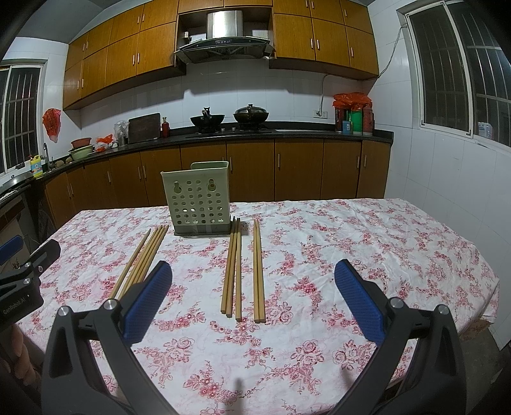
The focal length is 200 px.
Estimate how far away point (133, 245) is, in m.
0.364
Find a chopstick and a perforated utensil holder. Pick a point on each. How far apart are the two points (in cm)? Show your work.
Chopstick: pixel (141, 244), depth ≈ 36.7 cm
Perforated utensil holder: pixel (197, 192), depth ≈ 37.1 cm
Offset in the image plane ≈ 17.2 cm
Depth offset = 37.1 − 36.7 = 0.4 cm
Total distance = √(offset in the image plane² + depth offset²) = √(17.2² + 0.4²) = 17.2 cm
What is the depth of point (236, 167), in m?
1.542
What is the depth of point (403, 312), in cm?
5.5
